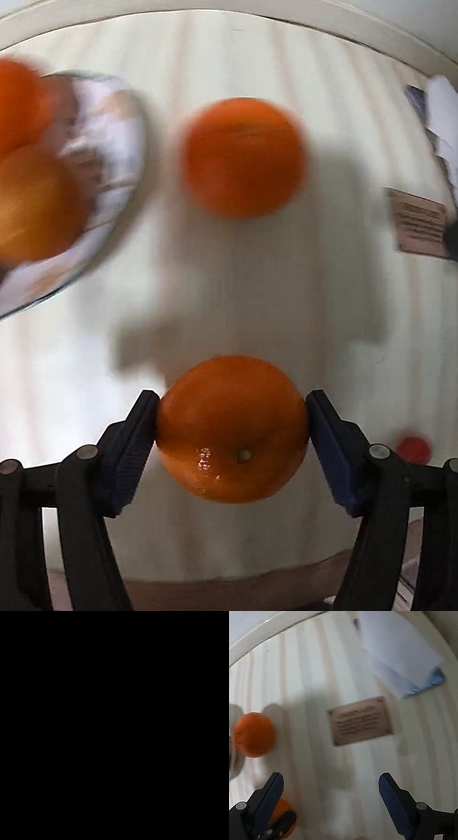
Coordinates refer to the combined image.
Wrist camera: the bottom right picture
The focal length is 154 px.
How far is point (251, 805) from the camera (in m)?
0.069
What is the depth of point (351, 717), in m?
0.186
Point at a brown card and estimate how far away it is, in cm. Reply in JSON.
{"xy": [360, 721], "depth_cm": 18.1}
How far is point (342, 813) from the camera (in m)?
0.173
